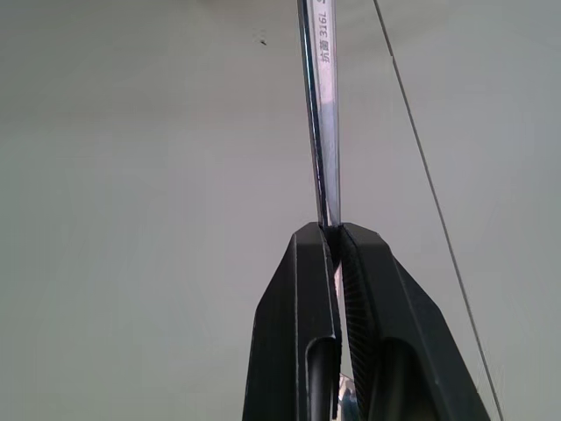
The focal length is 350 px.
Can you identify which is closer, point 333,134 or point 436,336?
point 436,336

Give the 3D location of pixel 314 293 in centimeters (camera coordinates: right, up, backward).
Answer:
(0.7, -1.6, -6.5)

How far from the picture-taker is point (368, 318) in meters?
0.063

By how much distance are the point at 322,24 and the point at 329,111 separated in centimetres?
2.3

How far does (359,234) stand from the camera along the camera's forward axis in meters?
0.082

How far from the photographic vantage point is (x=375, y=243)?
3.00 inches

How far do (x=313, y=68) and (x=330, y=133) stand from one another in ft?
0.058

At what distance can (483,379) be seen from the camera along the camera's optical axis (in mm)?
216

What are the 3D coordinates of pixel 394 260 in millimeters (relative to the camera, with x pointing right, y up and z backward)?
(24, -10, -71)

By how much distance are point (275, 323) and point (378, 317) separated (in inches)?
0.72

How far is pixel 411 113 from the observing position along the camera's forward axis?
0.216 meters

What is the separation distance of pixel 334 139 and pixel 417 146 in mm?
144

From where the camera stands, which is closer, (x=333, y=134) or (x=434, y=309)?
(x=434, y=309)

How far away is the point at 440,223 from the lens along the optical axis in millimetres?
217

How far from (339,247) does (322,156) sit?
2.5 centimetres

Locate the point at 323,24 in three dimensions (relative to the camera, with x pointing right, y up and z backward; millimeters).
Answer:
(12, 49, -90)

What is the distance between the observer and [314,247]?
0.078 metres

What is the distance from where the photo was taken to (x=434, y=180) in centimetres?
21.8

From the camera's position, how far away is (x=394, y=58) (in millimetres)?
217

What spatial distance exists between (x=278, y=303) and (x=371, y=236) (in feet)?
0.096
